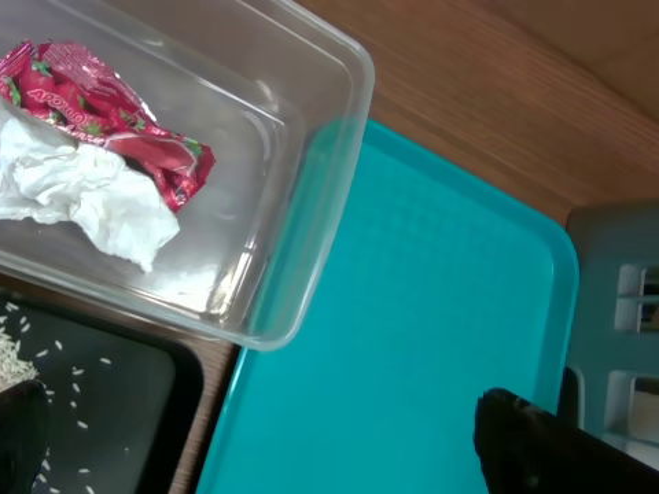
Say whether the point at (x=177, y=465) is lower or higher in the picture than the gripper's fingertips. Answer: Lower.
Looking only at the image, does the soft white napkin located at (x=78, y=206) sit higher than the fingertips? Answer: Yes.
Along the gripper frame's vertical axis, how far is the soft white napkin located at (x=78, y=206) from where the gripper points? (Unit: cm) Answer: Down by 2cm.
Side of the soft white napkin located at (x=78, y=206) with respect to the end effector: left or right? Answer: Left.
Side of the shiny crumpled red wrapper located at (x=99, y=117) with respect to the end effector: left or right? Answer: Left.
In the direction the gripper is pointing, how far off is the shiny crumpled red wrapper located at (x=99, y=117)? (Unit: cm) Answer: 20cm.
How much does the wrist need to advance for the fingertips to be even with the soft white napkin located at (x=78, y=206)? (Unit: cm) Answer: 18cm.
